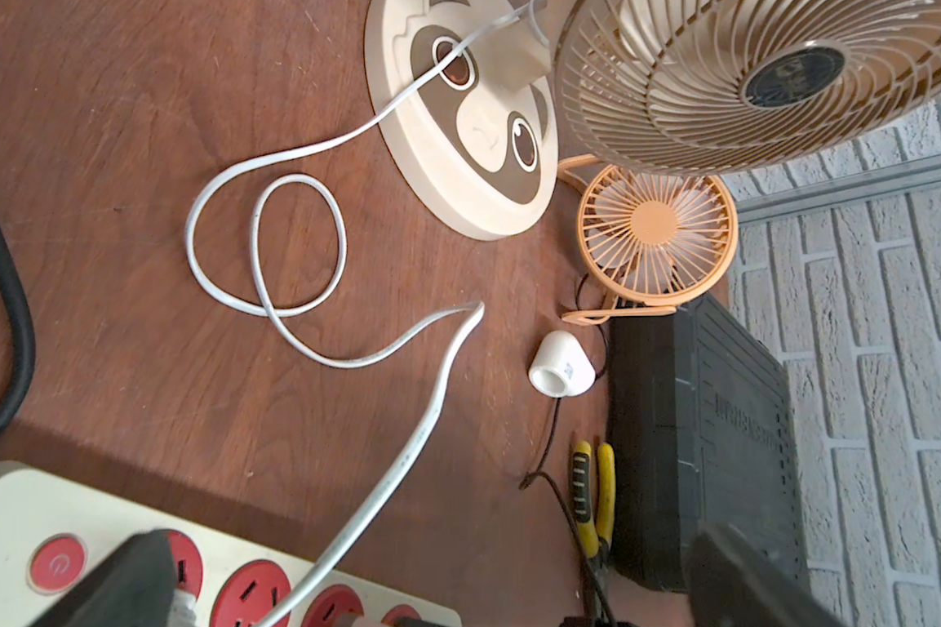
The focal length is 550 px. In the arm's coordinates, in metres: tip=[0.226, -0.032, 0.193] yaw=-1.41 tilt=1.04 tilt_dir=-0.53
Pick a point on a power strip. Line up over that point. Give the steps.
Power strip: pixel (35, 529)
Going straight down, the gripper lands at: (89, 460)
Offset right in the picture ≈ -0.021 m
Offset up in the picture ≈ -0.016 m
Picture right, in the arm's axes = (cos(yaw), sin(yaw)) = (cos(-1.41), sin(-1.41)) = (0.160, -0.987)
Picture up, in the arm's axes = (-sin(yaw), cos(yaw)) = (0.987, 0.160)
Move = offset right * picture right + offset up * picture up = -0.021 * (0.160, -0.987) + (-0.016) * (0.987, 0.160) = (-0.019, 0.018) m
Target = tip + move = (0.226, -0.032) + (-0.019, 0.018) = (0.207, -0.014) m
Length of the move = sqrt((-0.019)^2 + 0.018^2) = 0.026 m
Already lined up (within 0.02 m)? 0.026 >= 0.02, so no
